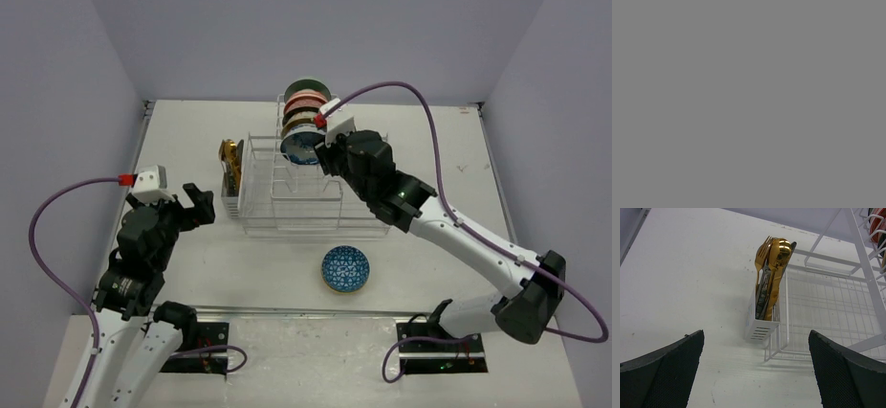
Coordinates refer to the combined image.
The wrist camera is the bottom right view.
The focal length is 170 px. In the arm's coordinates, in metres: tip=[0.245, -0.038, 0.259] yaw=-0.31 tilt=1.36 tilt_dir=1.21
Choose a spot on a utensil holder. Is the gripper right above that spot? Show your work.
Utensil holder: at (760, 329)
Where the gripper would land: (730, 381)
Gap right in the image: about 0.045 m
Gap up in the image: about 0.090 m
Image right, in the arm's axes = (cos(yaw), sin(yaw)) = (cos(-0.31), sin(-0.31)) = (0.952, -0.305)
Image up, in the arm's axes = (-sin(yaw), cos(yaw)) = (0.305, 0.952)
Move = gap right * image right + gap up * image up = 0.045 * (0.952, -0.305) + 0.090 * (0.305, 0.952) = (0.070, 0.072) m
New position = tip + move = (0.245, -0.038) + (0.070, 0.072) = (0.315, 0.034) m
Distance to move = sqrt(0.070^2 + 0.072^2) = 0.100 m
Lined up (within 0.02 m)? 0.100 >= 0.02, so no
